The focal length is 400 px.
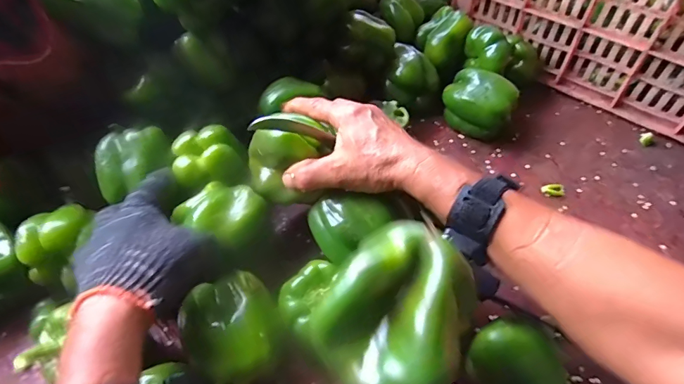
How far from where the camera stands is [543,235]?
298mm

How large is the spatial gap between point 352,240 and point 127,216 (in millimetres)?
188

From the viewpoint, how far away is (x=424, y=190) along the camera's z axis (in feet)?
1.115

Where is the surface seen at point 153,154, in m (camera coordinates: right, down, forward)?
(-0.199, -0.040, 0.428)

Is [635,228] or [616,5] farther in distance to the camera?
[616,5]

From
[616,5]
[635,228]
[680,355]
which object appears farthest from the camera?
[616,5]

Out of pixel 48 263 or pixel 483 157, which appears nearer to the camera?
pixel 48 263

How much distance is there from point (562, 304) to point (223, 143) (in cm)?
33.2

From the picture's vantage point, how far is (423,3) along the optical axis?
2.047ft

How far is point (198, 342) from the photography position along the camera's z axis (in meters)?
0.322

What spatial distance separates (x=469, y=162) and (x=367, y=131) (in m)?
0.212

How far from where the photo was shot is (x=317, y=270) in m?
0.356

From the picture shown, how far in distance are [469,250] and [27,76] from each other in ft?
1.524

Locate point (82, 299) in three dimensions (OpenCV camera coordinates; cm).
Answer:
(-17.3, 7.2, 27.0)

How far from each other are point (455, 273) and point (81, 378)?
234 mm

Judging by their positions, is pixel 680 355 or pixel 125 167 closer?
pixel 680 355

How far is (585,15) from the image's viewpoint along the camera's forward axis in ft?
1.708

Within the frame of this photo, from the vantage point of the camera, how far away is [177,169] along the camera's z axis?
1.315 ft

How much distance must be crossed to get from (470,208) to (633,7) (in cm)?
37.6

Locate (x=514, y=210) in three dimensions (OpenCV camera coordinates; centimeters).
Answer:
(13.2, 1.4, 30.9)

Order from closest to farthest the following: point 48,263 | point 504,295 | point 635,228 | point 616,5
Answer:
point 504,295 < point 48,263 < point 635,228 < point 616,5

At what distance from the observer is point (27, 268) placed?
1.262ft

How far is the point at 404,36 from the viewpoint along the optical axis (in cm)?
57.5
